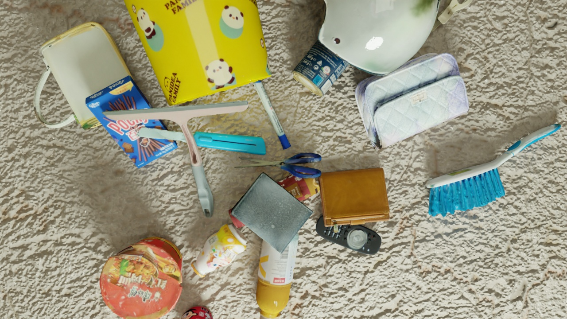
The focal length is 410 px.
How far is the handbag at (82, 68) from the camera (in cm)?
72.6
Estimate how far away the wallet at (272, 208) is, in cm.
73.5
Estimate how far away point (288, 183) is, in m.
0.747
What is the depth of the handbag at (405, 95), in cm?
77.2
